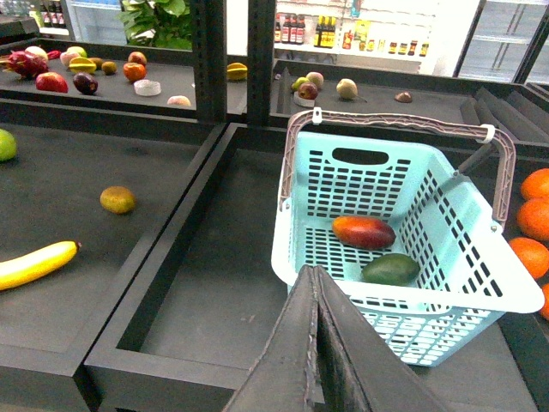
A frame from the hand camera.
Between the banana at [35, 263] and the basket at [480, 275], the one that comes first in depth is the basket.
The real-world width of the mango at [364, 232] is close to 6.0 cm.
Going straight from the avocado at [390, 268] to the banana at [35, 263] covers 57.5 cm.
